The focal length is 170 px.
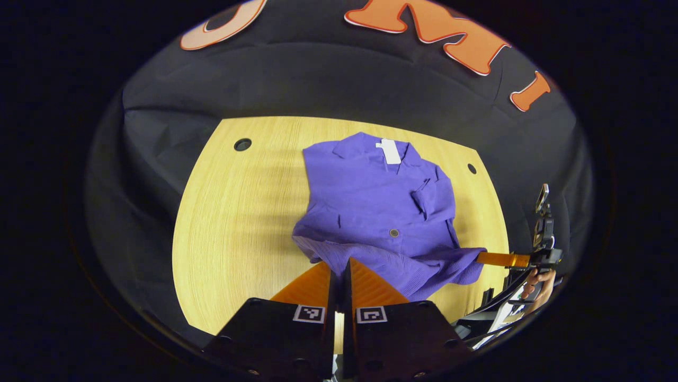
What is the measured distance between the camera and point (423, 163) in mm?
526

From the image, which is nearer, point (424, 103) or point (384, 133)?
point (424, 103)

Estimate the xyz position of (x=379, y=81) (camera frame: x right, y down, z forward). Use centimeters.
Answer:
(12.0, -37.6, 38.2)

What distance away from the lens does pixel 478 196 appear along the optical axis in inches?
20.44

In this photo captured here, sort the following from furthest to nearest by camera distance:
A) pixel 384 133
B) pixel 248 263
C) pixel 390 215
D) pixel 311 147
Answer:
1. pixel 384 133
2. pixel 311 147
3. pixel 390 215
4. pixel 248 263

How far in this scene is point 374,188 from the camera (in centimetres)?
44.8

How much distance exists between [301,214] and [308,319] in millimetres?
339

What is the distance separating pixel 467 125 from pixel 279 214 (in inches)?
31.59

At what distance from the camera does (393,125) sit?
0.603 meters

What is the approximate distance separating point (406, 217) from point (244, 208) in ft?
1.343

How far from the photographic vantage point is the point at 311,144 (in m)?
0.506

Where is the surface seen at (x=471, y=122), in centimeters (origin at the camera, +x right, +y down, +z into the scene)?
(55.3, -34.0, 47.9)

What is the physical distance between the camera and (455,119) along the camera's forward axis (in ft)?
1.602

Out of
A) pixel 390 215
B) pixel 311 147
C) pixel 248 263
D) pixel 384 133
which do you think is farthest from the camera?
pixel 384 133

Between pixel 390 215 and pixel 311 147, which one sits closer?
pixel 390 215

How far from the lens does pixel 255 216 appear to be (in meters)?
0.370

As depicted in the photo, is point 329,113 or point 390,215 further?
point 329,113

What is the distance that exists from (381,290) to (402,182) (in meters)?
0.426

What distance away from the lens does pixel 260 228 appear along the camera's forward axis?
35.9cm

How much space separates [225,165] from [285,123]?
26.9cm

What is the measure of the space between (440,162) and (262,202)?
25.39 inches

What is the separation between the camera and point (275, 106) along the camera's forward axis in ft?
1.569

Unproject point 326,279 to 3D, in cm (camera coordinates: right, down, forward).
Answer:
(-0.9, 7.1, 11.0)
